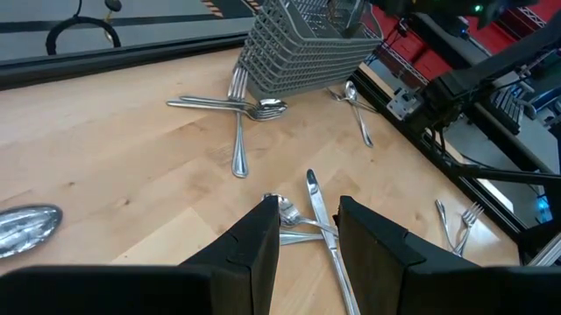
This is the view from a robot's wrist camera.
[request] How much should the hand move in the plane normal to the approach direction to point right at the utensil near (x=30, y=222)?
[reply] Left 21.8 cm / down 7.1 cm
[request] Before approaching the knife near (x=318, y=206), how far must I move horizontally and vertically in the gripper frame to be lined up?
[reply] Right 3.8 cm / down 13.8 cm
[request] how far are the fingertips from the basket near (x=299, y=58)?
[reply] 36.8 cm
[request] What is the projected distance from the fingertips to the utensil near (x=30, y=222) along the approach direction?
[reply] 10.2 cm
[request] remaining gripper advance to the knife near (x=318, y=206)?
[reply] 25.2 cm
